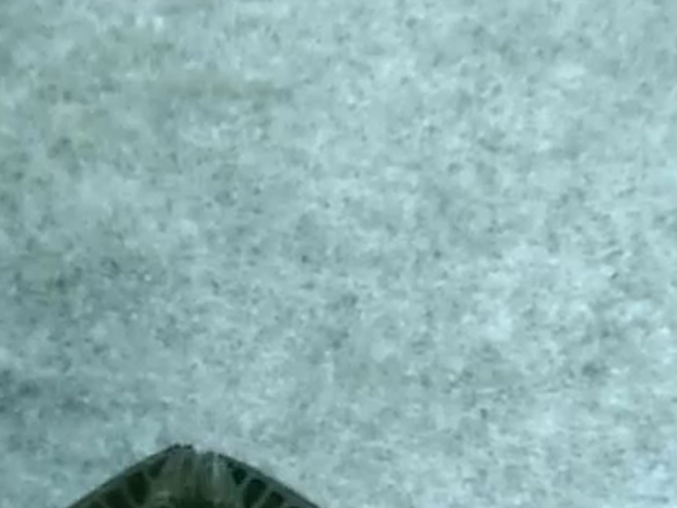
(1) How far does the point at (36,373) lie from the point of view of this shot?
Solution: Approximately 122 mm
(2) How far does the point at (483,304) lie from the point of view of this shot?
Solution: Approximately 140 mm
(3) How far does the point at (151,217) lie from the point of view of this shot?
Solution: Approximately 129 mm
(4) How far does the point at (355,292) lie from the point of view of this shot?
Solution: Approximately 135 mm
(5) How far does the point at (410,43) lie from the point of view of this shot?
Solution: Approximately 142 mm
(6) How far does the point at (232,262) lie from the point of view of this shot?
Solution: Approximately 131 mm
